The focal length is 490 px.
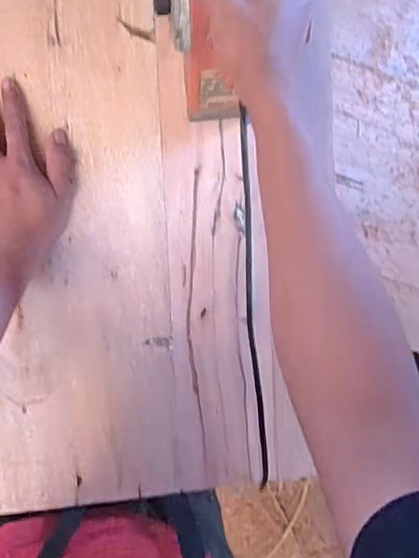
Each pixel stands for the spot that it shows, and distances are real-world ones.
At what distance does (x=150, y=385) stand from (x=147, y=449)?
0.234 feet

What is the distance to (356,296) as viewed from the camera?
1.189ft

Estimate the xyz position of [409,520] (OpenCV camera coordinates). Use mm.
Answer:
(101, 115, 305)

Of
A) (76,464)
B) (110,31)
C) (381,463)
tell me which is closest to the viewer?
(381,463)

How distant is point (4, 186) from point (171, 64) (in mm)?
204

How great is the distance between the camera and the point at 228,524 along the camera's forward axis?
1.786 m

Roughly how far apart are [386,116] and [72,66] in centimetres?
35.4

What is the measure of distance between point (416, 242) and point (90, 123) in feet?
1.304

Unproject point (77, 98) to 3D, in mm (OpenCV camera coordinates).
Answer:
(-133, -182, 457)

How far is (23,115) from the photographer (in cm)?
44.3

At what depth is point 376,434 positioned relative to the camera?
35.5cm

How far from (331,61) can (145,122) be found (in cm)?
21.8

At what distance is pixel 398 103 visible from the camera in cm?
54.7

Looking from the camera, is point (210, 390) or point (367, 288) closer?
point (367, 288)

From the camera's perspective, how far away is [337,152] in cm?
54.7

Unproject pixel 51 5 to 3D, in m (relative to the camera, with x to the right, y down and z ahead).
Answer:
(-0.157, -0.270, 0.426)

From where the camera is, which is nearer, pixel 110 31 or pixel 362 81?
pixel 110 31

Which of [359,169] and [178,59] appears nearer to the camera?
[178,59]

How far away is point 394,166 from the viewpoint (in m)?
0.569

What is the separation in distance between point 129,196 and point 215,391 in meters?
0.233

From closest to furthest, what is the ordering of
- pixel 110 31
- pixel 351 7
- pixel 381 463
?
pixel 381 463
pixel 110 31
pixel 351 7

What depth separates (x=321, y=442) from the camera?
1.201ft

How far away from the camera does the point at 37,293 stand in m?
0.513
